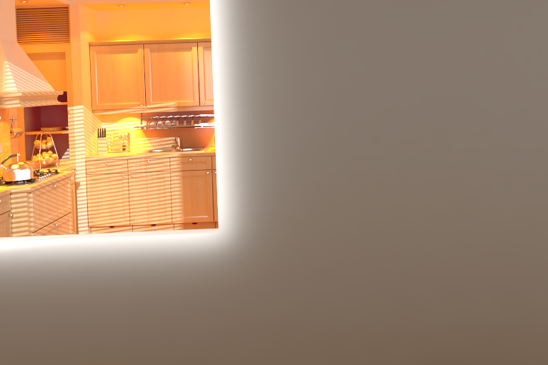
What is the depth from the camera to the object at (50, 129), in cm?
695.2
